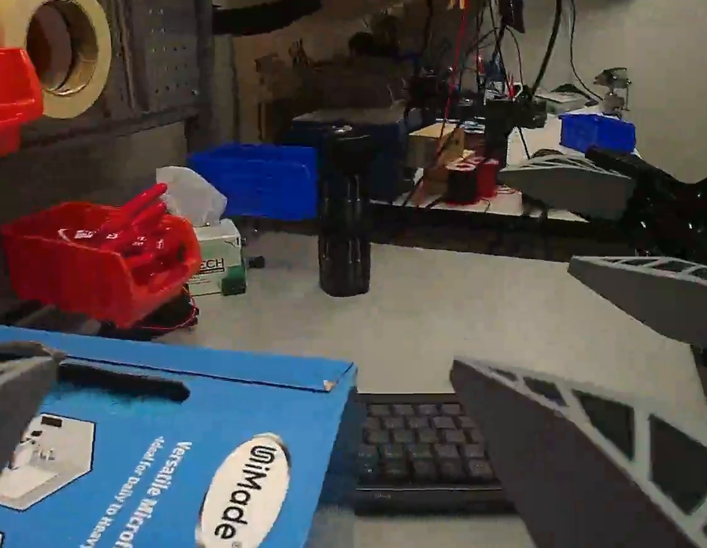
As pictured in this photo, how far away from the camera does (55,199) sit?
0.612m

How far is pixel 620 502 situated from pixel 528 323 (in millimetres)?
657

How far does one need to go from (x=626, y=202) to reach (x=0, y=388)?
1.077 feet

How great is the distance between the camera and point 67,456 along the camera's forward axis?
198mm

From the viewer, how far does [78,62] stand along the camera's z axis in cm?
48.2

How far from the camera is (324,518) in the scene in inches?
8.18

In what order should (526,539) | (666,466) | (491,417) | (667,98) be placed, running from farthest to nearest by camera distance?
(667,98)
(526,539)
(491,417)
(666,466)

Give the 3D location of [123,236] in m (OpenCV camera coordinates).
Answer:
(-0.191, -0.027, 0.497)

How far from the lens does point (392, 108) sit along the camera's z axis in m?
1.218

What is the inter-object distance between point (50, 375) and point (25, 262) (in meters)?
0.474

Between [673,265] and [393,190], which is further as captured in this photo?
[393,190]

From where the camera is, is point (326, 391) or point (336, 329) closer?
point (326, 391)

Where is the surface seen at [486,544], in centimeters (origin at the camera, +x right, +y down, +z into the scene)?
(8.7, 17.5, 41.1)

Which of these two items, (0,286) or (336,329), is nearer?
(0,286)

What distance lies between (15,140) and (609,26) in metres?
2.319

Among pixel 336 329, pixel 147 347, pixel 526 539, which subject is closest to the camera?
pixel 147 347

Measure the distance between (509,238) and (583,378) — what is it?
1.583ft

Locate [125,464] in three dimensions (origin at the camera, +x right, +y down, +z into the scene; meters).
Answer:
(-0.073, 0.065, 0.197)

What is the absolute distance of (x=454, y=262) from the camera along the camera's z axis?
88.0 cm

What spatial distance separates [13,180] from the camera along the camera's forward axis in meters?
0.551

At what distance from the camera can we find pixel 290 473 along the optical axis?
7.93 inches

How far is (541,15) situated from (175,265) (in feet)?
6.989

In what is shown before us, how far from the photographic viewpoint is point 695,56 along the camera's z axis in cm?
217.9
